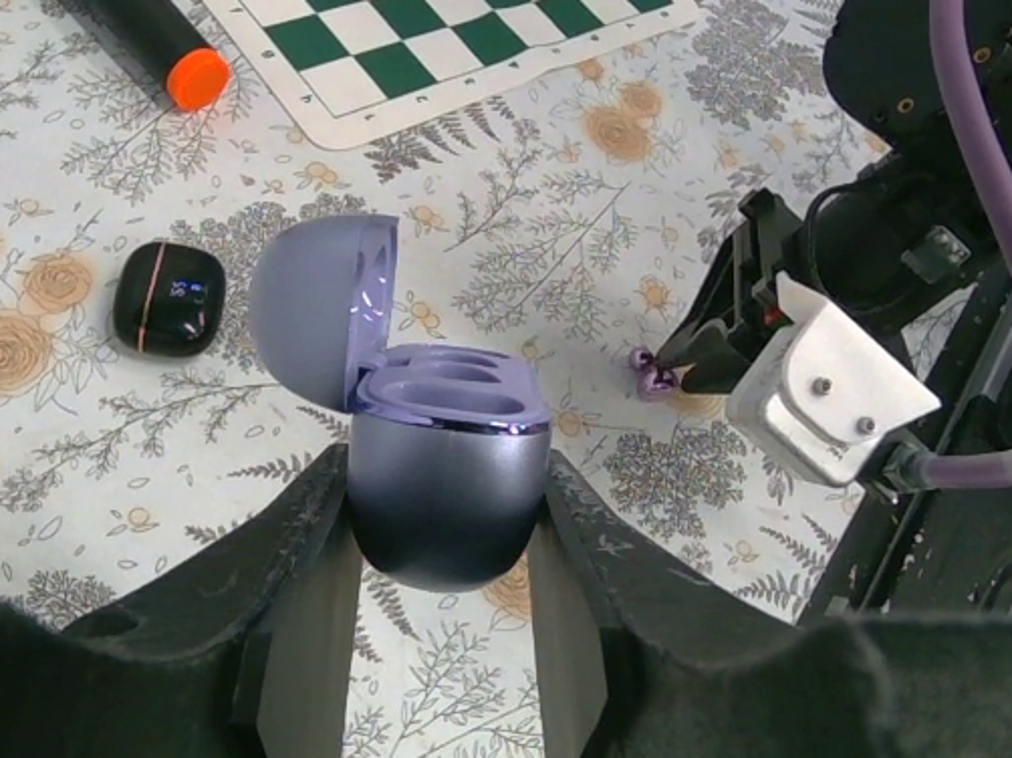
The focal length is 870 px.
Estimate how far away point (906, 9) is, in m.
0.25
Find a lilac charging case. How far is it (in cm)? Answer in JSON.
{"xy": [448, 410], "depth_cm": 11.0}
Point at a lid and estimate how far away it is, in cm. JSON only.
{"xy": [323, 267], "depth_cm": 10.9}
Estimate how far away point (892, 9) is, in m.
0.26
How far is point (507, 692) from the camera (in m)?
0.35
